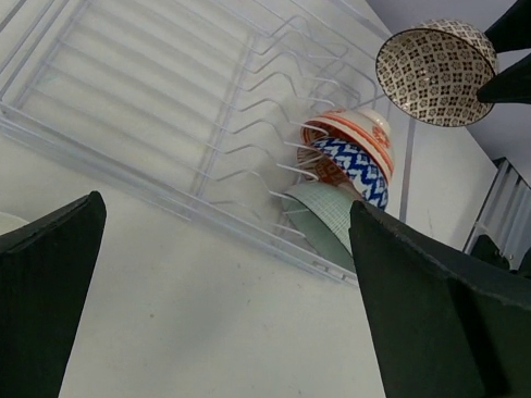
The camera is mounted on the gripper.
1. How far do I shift left or right to line up with the bowl at (x=432, y=67)?
right by 18.0 centimetres
2. Going 10 centimetres along the direction the fingers point: short of the bowl at (x=432, y=67) still? Reply YES or NO.
YES
3. Determine how far the end effector tips are from the dish rack at (x=165, y=61).
approximately 37.4 centimetres
